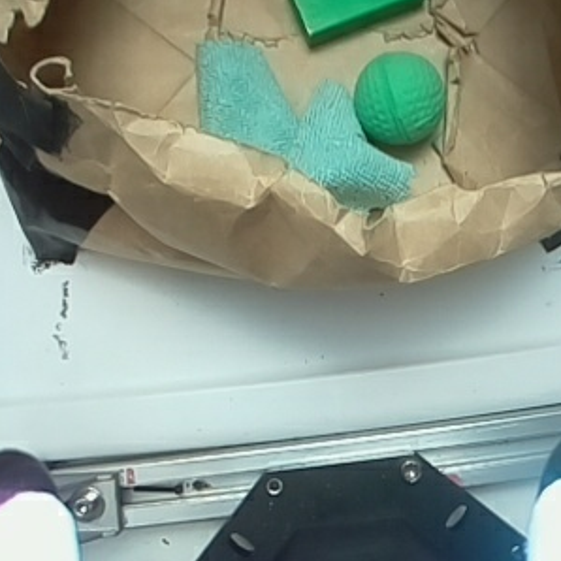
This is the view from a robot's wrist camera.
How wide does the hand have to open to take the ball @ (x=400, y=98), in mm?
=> 39 millimetres, roughly.
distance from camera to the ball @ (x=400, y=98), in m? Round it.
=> Roughly 0.27 metres.
